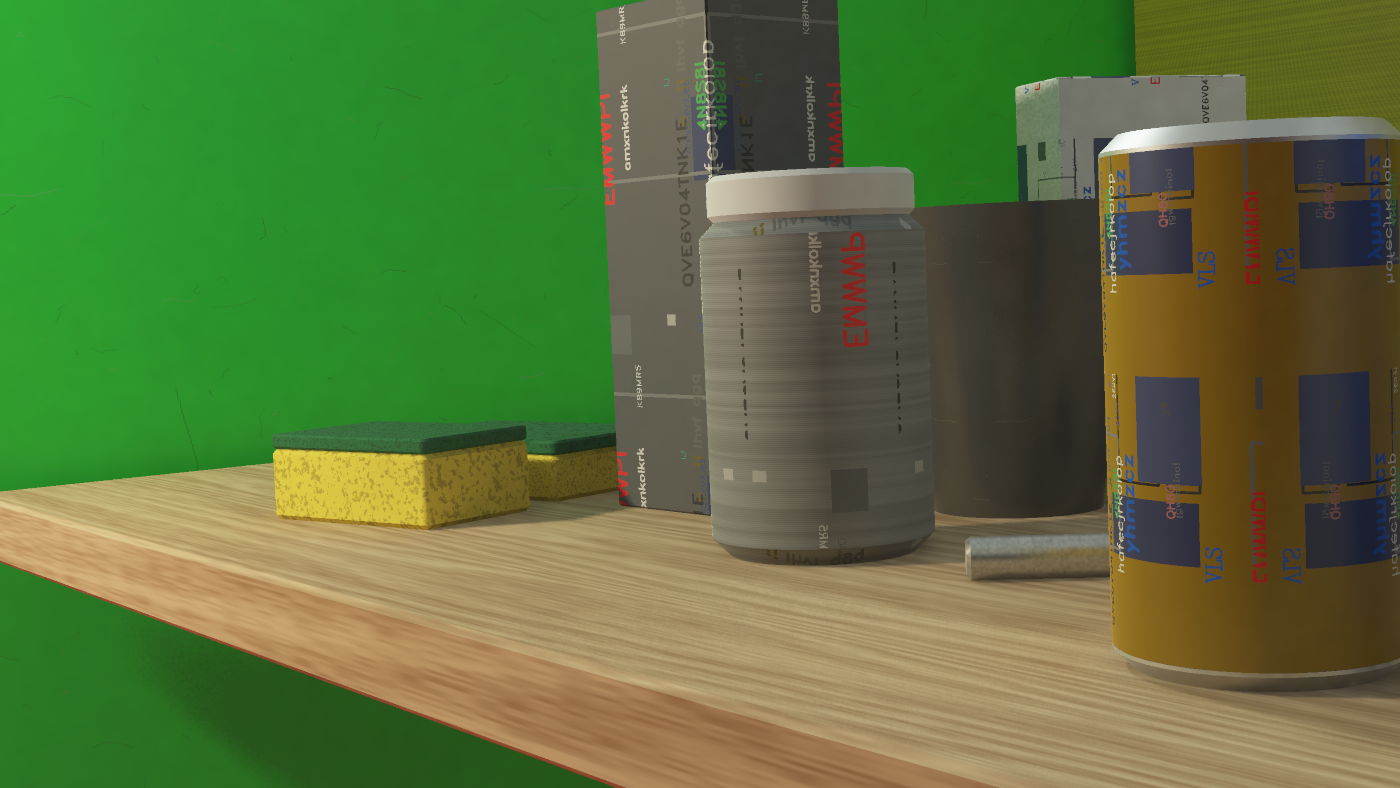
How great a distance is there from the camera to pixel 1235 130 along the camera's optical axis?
0.384 meters

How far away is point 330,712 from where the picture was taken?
1.043 meters

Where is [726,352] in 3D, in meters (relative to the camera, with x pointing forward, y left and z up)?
(0.586, -0.008, 0.013)

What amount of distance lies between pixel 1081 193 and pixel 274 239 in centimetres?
46.0

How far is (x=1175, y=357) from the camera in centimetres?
39.3

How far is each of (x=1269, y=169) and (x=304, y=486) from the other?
0.464 m

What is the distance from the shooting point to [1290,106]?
1310 millimetres

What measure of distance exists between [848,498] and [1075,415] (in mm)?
127

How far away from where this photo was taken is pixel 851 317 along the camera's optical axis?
571mm

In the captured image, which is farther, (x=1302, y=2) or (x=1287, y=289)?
(x=1302, y=2)

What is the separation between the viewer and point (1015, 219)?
0.644 m

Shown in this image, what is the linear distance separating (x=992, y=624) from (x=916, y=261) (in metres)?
0.150

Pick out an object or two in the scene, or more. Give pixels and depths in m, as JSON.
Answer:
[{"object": "jar", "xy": [817, 366], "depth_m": 0.571}, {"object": "cup", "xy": [1016, 357], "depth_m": 0.654}]

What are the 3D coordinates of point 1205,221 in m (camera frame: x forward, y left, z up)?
(0.386, -0.107, 0.036)

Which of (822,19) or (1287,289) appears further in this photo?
(822,19)

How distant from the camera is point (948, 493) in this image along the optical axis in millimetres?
679

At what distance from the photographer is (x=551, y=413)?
112.4cm

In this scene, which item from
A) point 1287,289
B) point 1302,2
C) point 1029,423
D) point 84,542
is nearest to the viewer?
point 1287,289
